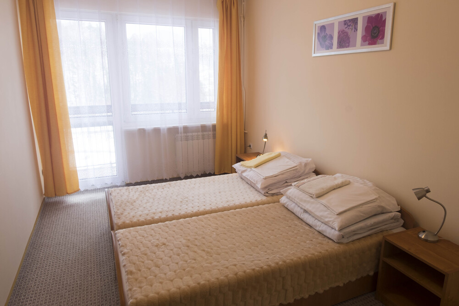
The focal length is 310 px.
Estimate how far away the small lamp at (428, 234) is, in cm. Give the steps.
Edges: (427, 186), (434, 242)
Real size ≈ 37.0 cm
Size in pixels = sqrt((434 - 427)^2 + (242 - 186)^2) = 56 px
Distance = focal length * real size / size in pixels = 310 * 37.0 / 56 = 204.8 cm
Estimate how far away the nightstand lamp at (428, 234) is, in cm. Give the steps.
Edges: (427, 186), (434, 242)
Real size ≈ 37.0 cm
Size in pixels = sqrt((434 - 427)^2 + (242 - 186)^2) = 56 px
Distance = focal length * real size / size in pixels = 310 * 37.0 / 56 = 204.8 cm
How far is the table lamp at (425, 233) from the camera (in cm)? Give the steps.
Edges: (428, 186), (435, 242)
Real size ≈ 36.9 cm
Size in pixels = sqrt((435 - 428)^2 + (242 - 186)^2) = 56 px
Distance = focal length * real size / size in pixels = 310 * 36.9 / 56 = 204.3 cm
